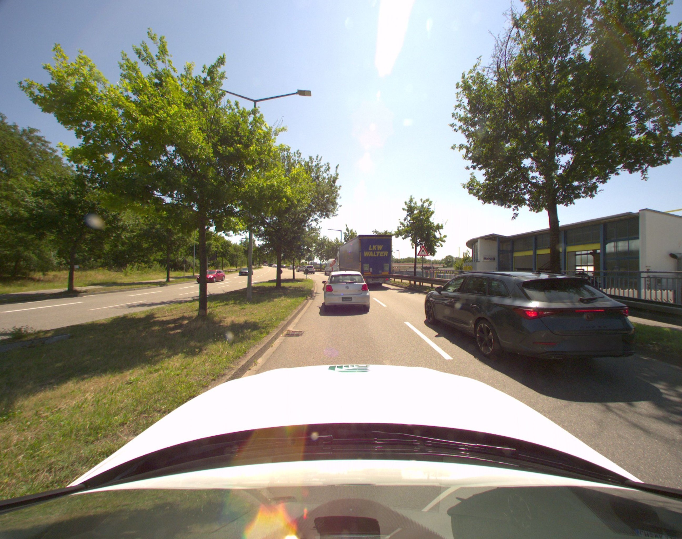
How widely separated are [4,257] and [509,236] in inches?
1935

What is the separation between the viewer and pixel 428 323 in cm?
702

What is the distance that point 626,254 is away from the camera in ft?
59.6

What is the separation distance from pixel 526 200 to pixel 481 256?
24.5 metres

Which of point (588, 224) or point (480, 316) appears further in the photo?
point (588, 224)

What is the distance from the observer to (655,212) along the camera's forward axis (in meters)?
17.2

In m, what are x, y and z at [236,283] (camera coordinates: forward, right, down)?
(27.63, -11.88, 1.67)

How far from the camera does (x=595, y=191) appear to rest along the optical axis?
24.1 feet

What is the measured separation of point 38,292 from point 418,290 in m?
26.1

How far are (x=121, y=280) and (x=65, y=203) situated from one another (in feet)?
47.7

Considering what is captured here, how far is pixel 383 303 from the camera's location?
11.0 m

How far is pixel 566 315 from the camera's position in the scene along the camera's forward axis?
134 inches

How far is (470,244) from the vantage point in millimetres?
35712

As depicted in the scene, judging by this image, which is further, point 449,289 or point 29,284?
point 29,284

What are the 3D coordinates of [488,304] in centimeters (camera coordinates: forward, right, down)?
(435, 243, 61)

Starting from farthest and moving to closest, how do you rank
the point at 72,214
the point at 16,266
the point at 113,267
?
the point at 113,267 > the point at 16,266 > the point at 72,214

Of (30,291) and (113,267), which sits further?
(113,267)

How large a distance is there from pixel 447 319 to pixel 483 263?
95.3ft

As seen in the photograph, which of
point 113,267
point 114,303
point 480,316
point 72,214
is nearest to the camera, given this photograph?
point 480,316

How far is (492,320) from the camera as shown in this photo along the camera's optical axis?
4.02 metres

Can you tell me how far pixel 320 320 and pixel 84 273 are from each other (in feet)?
122

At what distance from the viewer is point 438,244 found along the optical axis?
1952cm

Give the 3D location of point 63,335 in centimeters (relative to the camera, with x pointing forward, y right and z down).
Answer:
(538, -595, 141)
